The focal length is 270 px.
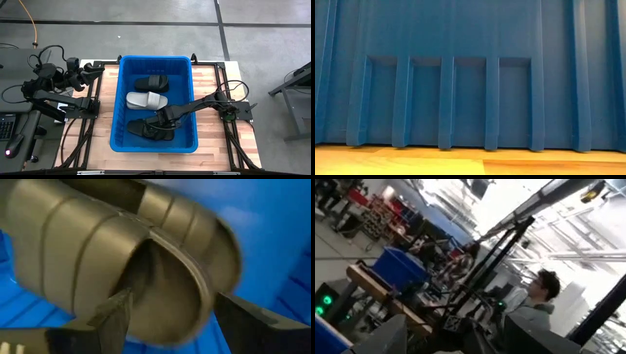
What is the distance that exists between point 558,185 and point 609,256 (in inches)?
87.57

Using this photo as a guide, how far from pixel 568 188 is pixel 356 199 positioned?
14.016 ft

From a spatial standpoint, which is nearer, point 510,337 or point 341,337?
point 510,337

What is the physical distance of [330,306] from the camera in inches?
80.42

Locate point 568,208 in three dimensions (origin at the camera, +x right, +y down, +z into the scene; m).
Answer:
(1.299, -0.777, 3.886)

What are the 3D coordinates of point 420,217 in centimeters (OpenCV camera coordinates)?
(-102.7, -98.6, 546.1)

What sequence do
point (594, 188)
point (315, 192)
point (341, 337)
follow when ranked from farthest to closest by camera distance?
1. point (315, 192)
2. point (594, 188)
3. point (341, 337)

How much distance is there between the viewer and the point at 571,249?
480.3 cm

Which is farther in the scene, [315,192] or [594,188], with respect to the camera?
[315,192]

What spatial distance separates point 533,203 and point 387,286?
173.0 centimetres

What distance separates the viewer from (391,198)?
210.58 inches

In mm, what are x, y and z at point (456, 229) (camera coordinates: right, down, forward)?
(-301, -736, 5463)

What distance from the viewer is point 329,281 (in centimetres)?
217.1

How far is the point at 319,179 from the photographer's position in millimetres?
4890

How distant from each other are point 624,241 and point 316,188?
5.156 meters

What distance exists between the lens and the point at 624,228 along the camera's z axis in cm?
355.6

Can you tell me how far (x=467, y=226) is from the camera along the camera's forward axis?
5.451m

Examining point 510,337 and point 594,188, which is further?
point 594,188

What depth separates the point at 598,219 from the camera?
3.794 m

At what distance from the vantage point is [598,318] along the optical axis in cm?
77.2

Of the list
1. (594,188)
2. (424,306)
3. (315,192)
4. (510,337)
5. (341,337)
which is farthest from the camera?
(315,192)

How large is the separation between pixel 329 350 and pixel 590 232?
13.854ft

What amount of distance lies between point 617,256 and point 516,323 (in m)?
4.318
